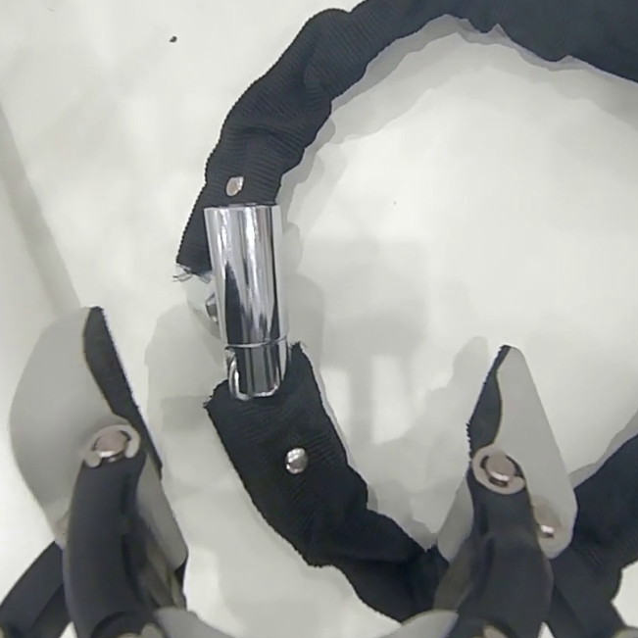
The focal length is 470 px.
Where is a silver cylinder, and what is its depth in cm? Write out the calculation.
Pixel: (243, 234)
Opposite edges: (241, 205), (262, 396)
Size in the image = sqrt((262 - 241)^2 + (396 - 205)^2) = 192 px
Actual size ≈ 4.8 cm
Distance from the camera = focal length * actual size / size in the image = 470 * 4.8 / 192 = 11.8 cm
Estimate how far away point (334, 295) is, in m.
0.150
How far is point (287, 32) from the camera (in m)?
0.153
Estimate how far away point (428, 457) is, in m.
0.147
